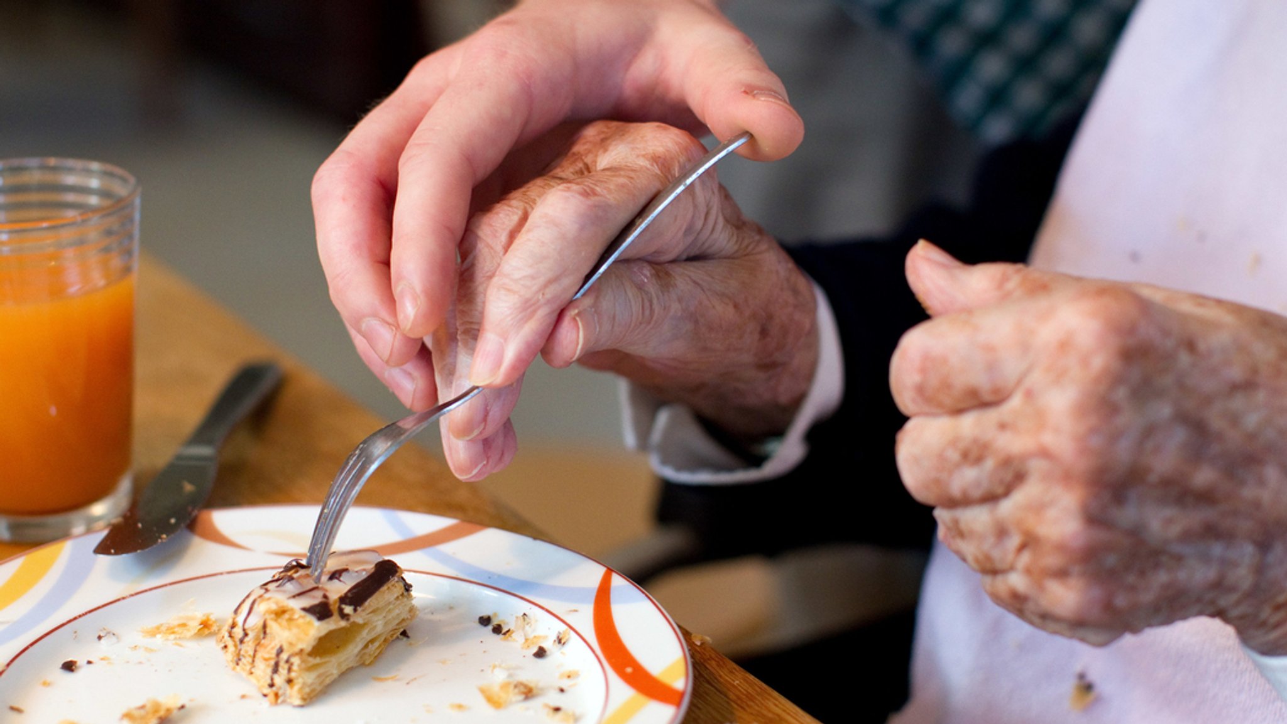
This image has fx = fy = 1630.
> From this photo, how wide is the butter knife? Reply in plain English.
roughly 2 centimeters
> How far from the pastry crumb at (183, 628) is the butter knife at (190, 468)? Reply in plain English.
The distance is about 11 centimeters.
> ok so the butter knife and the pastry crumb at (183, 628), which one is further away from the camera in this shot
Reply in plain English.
The butter knife is more distant.
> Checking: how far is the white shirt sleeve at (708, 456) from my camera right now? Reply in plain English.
That's 69 centimeters.
